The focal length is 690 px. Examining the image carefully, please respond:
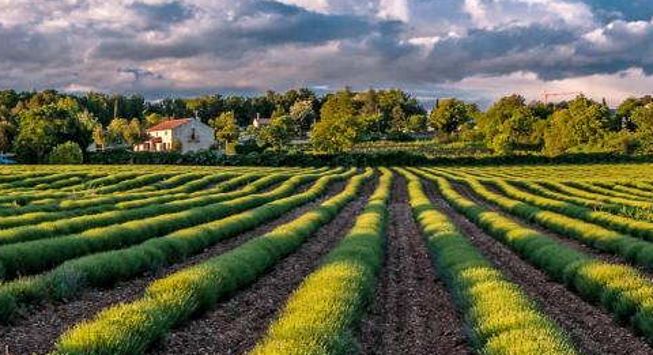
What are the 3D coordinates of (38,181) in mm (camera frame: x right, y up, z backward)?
(-17717, -400, -46390)

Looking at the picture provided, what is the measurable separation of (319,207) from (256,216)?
717 centimetres

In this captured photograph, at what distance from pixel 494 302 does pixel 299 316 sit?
2.66 metres

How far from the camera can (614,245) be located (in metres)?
16.9

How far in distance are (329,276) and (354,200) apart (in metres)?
27.1

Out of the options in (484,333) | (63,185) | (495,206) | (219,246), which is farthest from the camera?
(63,185)

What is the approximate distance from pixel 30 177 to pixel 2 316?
138 ft

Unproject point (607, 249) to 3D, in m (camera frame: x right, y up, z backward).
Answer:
(7.45, -1.89, -17.33)

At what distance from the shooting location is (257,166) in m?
77.2

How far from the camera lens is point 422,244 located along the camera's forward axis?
19822 mm

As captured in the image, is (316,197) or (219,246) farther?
(316,197)

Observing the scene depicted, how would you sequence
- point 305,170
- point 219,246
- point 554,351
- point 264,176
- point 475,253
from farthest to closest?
1. point 305,170
2. point 264,176
3. point 219,246
4. point 475,253
5. point 554,351

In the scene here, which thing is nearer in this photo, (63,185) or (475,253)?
(475,253)

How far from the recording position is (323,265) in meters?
13.7

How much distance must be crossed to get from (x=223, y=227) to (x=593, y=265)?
12.0 m

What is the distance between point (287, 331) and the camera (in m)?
8.11

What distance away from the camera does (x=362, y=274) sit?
1229cm

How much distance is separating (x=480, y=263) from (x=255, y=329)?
5.27 metres

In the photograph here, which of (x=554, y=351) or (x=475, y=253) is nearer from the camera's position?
(x=554, y=351)

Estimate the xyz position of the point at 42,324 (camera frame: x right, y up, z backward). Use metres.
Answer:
(-3.94, -2.09, -10.26)

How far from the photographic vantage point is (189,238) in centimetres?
1810

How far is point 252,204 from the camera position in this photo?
33.0 m

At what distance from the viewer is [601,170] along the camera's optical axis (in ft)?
235
